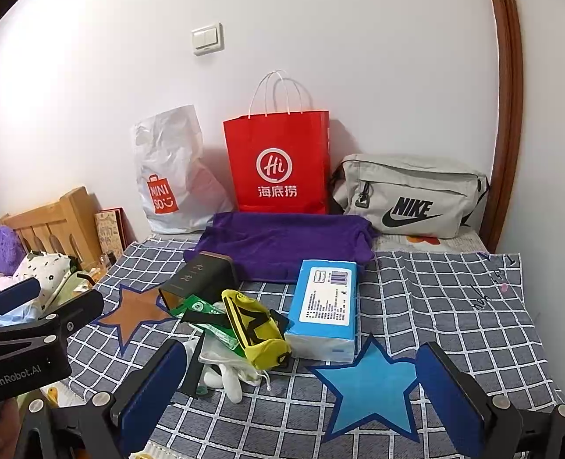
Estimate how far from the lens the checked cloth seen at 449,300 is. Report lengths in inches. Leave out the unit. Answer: 15
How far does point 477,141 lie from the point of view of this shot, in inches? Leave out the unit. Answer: 23
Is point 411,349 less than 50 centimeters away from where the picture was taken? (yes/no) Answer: Yes
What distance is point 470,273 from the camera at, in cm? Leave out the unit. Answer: 45
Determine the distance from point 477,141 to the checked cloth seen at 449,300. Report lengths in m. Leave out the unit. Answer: 0.48
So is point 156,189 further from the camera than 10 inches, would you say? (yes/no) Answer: Yes
